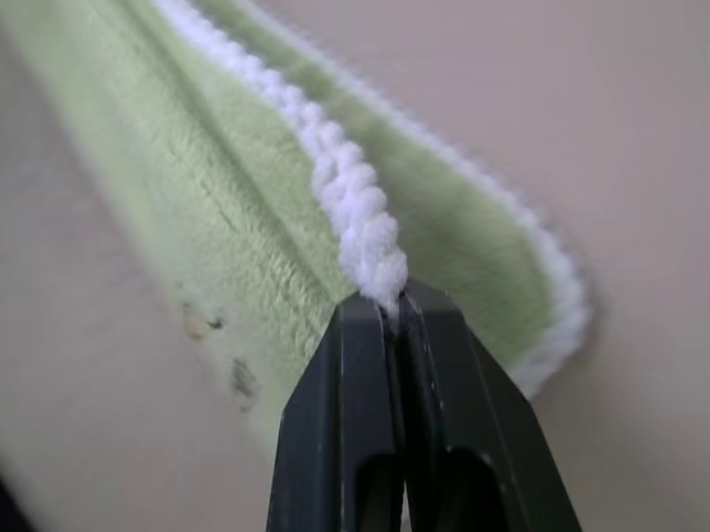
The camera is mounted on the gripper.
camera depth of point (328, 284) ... 11 centimetres
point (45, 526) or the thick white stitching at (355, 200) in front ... the thick white stitching at (355, 200)
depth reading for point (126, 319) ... 19 centimetres
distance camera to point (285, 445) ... 6 centimetres
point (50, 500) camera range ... 17 centimetres
